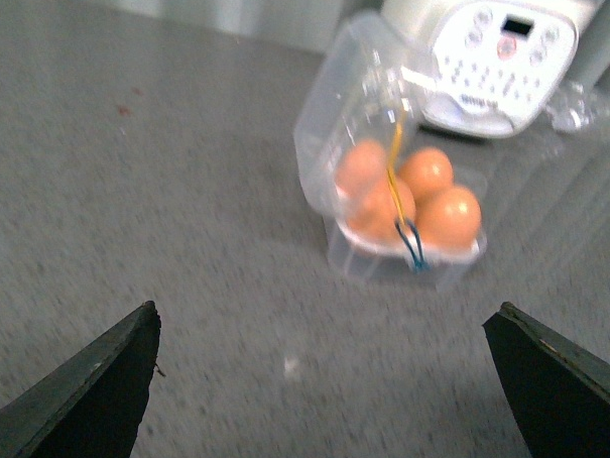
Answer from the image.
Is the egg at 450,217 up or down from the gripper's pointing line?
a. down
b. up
a.
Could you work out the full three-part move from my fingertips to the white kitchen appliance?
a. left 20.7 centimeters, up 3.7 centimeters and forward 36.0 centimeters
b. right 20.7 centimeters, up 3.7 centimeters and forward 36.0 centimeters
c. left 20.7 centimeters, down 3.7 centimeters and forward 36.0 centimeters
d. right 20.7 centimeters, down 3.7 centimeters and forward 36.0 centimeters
b.
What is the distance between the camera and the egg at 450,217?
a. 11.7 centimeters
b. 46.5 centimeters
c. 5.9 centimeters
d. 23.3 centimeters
d.
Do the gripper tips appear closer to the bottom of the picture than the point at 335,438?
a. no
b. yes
a.
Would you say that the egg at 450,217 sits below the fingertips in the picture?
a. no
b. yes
a.
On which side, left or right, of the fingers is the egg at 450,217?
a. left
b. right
b.
